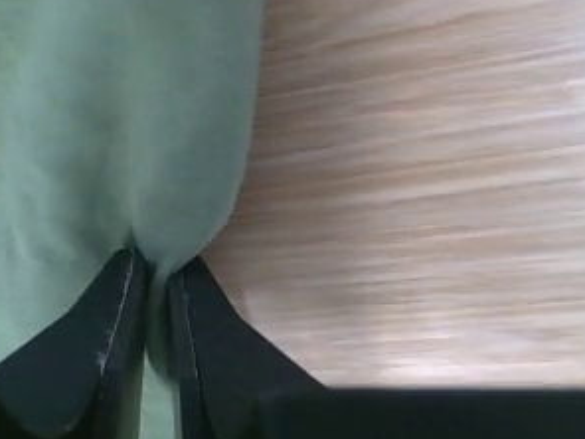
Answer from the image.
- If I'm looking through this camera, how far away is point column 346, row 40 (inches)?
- 5.0 inches
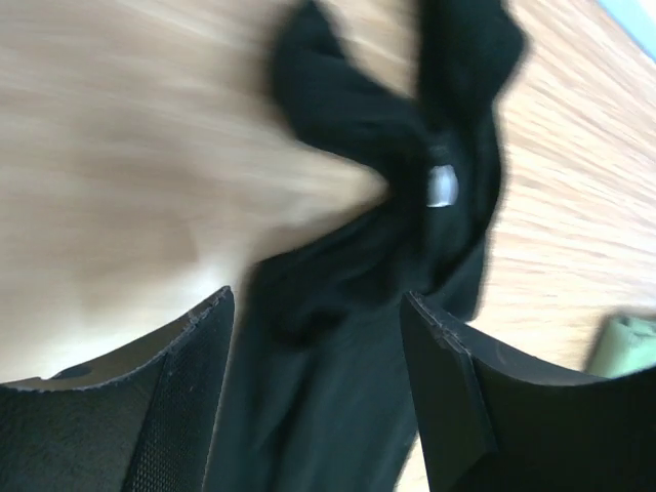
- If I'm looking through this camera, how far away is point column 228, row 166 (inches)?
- 6.1 inches
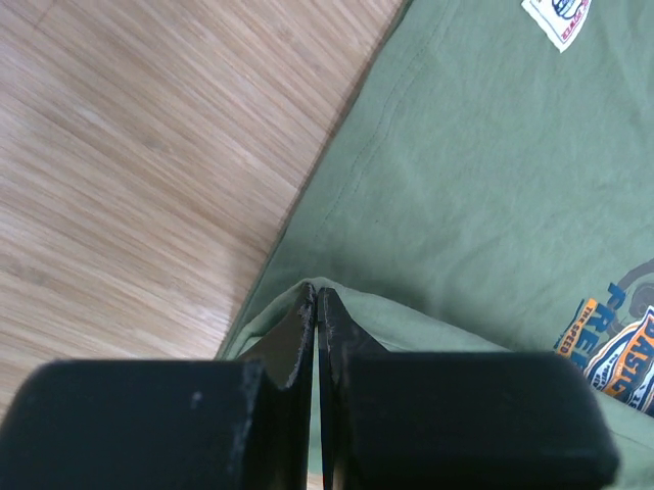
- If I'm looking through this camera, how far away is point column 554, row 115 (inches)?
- 9.3 inches
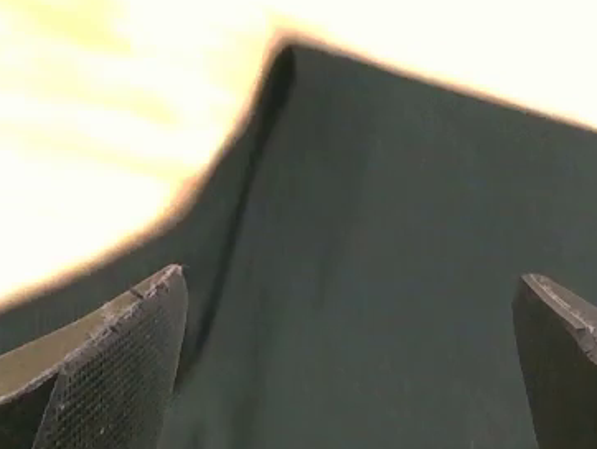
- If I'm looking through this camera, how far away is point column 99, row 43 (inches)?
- 8.0 inches
